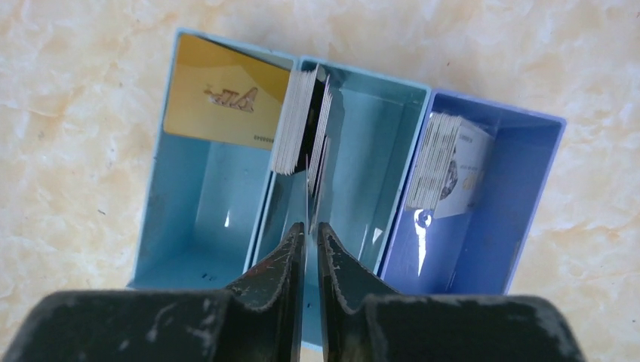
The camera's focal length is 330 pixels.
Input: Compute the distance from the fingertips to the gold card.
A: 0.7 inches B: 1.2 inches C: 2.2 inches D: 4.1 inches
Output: D
